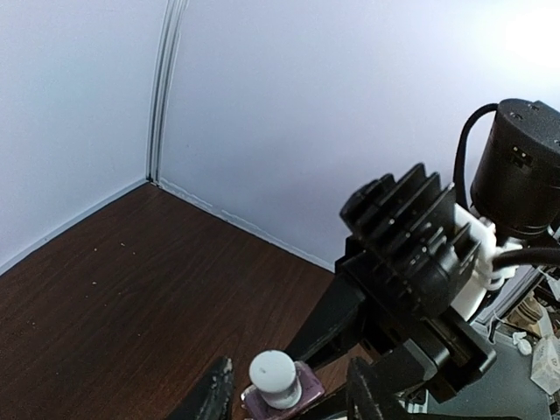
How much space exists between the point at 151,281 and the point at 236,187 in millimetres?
316

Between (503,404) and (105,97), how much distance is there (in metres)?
1.085

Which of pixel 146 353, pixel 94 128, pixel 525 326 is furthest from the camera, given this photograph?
pixel 525 326

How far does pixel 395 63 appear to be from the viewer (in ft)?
1.549

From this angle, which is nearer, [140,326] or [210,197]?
[140,326]

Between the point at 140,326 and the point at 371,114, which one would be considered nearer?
the point at 140,326

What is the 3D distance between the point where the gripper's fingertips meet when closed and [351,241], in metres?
0.085

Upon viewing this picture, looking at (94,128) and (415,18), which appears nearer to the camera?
(415,18)

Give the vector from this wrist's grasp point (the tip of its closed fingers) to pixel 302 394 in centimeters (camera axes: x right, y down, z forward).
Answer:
(0.5, 2.2, 1.8)

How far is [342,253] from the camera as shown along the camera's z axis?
690 mm

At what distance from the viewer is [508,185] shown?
0.383 ft

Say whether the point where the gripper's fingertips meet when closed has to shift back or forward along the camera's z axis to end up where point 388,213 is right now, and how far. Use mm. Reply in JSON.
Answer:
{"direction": "back", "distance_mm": 26}

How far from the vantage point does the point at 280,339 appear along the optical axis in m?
0.476

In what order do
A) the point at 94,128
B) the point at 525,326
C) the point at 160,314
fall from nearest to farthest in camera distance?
the point at 160,314, the point at 94,128, the point at 525,326

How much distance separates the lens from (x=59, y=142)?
0.447m

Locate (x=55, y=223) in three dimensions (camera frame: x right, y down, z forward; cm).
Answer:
(-50.6, 0.9, 50.6)

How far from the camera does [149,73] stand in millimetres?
599

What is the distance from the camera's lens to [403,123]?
0.517m

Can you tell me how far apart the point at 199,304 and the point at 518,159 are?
0.494 meters

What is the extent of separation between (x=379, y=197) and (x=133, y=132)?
739 mm

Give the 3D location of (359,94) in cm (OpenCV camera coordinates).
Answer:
(13.8, -24.0, 52.4)

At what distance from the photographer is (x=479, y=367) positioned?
3.88 inches

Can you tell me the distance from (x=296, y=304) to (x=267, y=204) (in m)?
0.259

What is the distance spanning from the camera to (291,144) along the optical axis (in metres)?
0.616

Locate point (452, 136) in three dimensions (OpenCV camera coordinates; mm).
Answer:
(317, -160, 491)

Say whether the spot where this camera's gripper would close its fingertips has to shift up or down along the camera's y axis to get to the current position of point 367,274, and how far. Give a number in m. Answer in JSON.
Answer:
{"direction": "up", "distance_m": 0.026}

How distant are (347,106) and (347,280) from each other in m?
0.481
